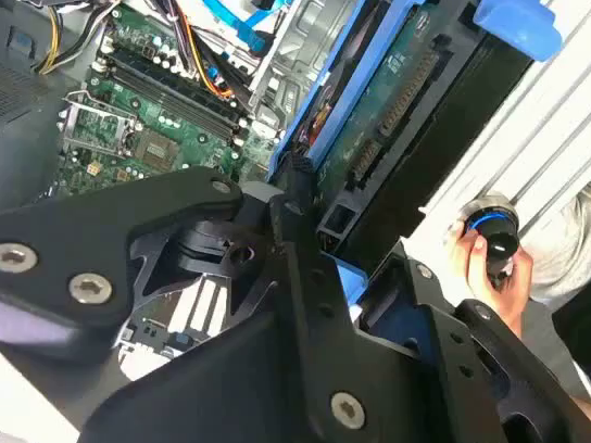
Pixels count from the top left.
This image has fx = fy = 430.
Which sits in front relative to the camera, the spot at pixel [37, 291] or the spot at pixel [8, 28]? -> spot at pixel [37, 291]
Depth-wise, how much farther is the spot at pixel [126, 30] than the spot at pixel [489, 55]? Answer in meters. -> 0.32
I'm wondering how far the spot at pixel [213, 425] is from the spot at pixel [186, 60]. Answer in meters. -> 0.38
Of the spot at pixel [186, 60] and the spot at pixel [173, 333], which sits deeper in the scene? -> spot at pixel [173, 333]
So how far away from us is the spot at pixel [213, 425] in this picture? Answer in meters. -> 0.06
